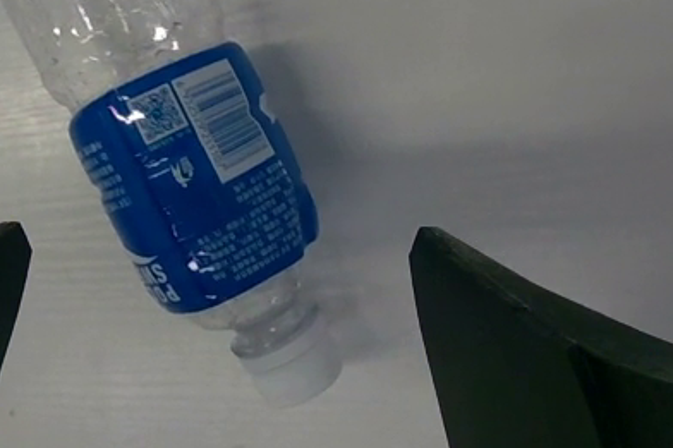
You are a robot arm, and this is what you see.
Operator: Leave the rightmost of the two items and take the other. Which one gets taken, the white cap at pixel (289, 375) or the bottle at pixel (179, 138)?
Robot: the bottle
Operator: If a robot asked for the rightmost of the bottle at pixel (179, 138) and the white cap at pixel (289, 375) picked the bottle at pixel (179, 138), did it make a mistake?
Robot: yes
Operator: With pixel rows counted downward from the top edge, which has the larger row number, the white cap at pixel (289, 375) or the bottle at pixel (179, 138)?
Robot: the white cap
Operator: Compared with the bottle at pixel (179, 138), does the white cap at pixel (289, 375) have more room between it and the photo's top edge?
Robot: yes
